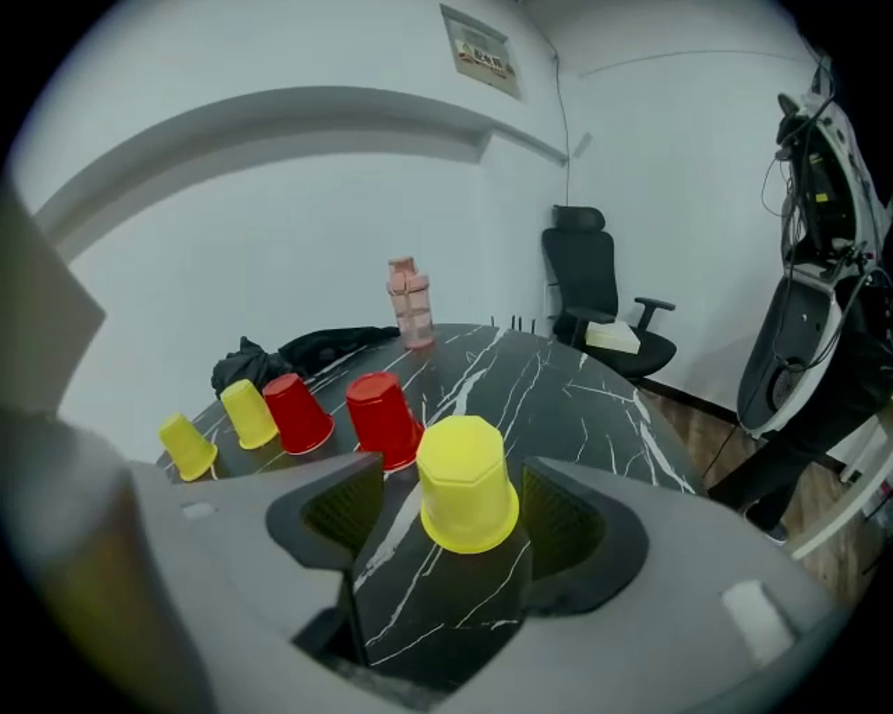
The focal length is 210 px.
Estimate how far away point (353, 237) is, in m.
0.61
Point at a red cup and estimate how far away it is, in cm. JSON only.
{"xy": [383, 420], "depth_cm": 16.7}
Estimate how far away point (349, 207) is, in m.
0.57
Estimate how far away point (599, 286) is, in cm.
101.9
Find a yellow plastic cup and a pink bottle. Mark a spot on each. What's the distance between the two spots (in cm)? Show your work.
Yellow plastic cup: at (469, 499), depth ≈ 9.4 cm
Pink bottle: at (408, 289), depth ≈ 36.4 cm
Difference in the image plane ≈ 20.7 cm
Depth difference = 36.4 - 9.4 = 27.0 cm
Straight-line distance = √(difference in the image plane² + depth difference²) = √(20.7² + 27.0²) = 34.0 cm
